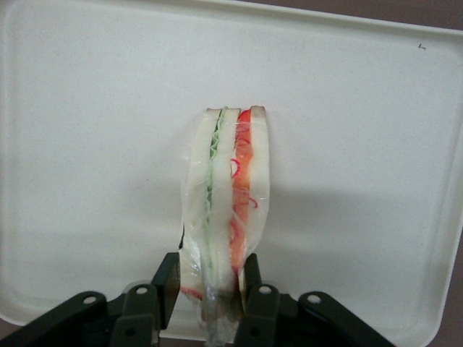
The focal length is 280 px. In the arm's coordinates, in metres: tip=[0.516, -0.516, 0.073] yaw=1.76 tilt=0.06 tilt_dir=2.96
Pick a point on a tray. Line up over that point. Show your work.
Tray: pixel (87, 144)
Where the gripper would land: (212, 267)
Error right in the picture ~ -0.100 m
Error up in the picture ~ 0.073 m
Picture right, in the arm's axes = (cos(yaw), sin(yaw)) = (cos(1.76), sin(1.76)) = (-0.188, 0.982)
Picture up, in the arm's axes = (-sin(yaw), cos(yaw)) = (-0.982, -0.188)
Move = error right * picture right + error up * picture up = -0.100 * (-0.188, 0.982) + 0.073 * (-0.982, -0.188) = (-0.053, -0.112) m
Target = tip + move = (0.516, -0.516) + (-0.053, -0.112) = (0.463, -0.628) m
Distance to move = sqrt((-0.053)**2 + (-0.112)**2) = 0.124 m
Already lined up (within 0.02 m)? 0.124 >= 0.02, so no
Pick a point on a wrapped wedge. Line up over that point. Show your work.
Wrapped wedge: pixel (226, 217)
Where the gripper would land: (212, 267)
Error right in the picture ~ 0.008 m
Error up in the picture ~ 0.032 m
Picture right, in the arm's axes = (cos(yaw), sin(yaw)) = (cos(1.76), sin(1.76)) = (-0.188, 0.982)
Picture up, in the arm's axes = (-sin(yaw), cos(yaw)) = (-0.982, -0.188)
Move = error right * picture right + error up * picture up = 0.008 * (-0.188, 0.982) + 0.032 * (-0.982, -0.188) = (-0.033, 0.002) m
Target = tip + move = (0.516, -0.516) + (-0.033, 0.002) = (0.483, -0.514) m
Distance to move = sqrt((-0.033)**2 + 0.002**2) = 0.033 m
Already lined up (within 0.02 m)? 0.033 >= 0.02, so no
